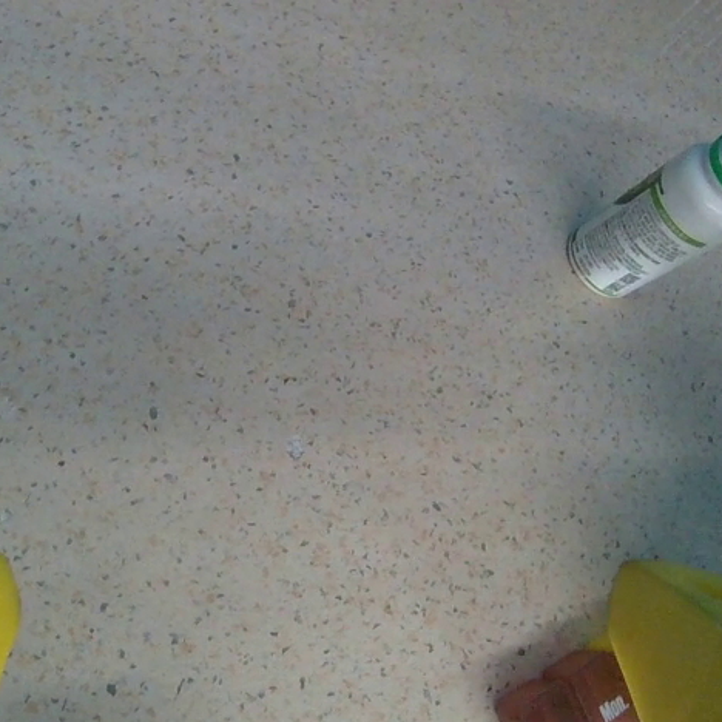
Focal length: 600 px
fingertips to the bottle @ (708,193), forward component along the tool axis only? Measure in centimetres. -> Approx. 22.3 centimetres.
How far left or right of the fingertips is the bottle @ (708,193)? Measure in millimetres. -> Roughly 186 millimetres right for the bottle @ (708,193).
